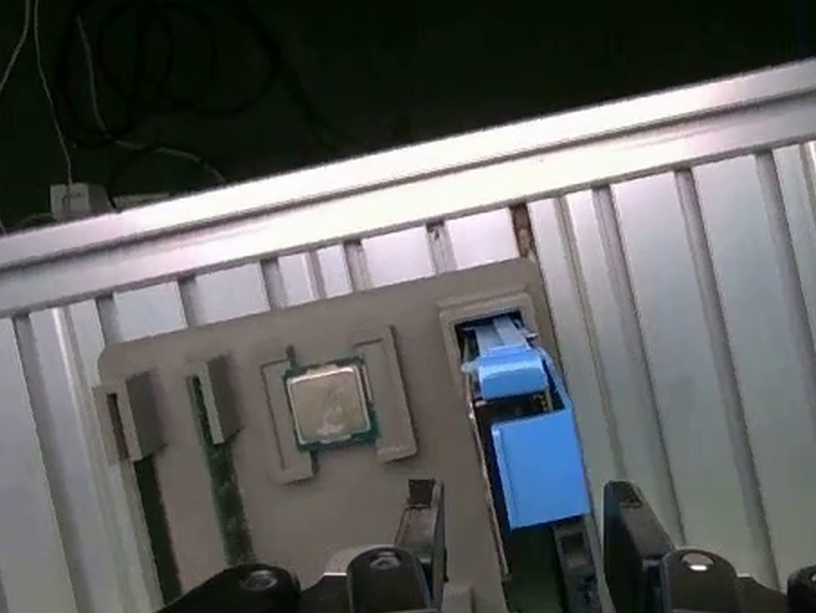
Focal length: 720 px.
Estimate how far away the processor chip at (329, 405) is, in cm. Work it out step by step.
Real size ~ 3.5 cm
Edges: (322, 367), (338, 444)
Size in the image = sqrt((338 - 322)**2 + (444 - 367)**2) = 79 px
Depth = focal length * real size / size in the image = 720 * 3.5 / 79 = 31.9 cm
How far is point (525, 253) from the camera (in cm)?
33.6
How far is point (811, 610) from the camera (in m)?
0.11
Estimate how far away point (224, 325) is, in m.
0.32
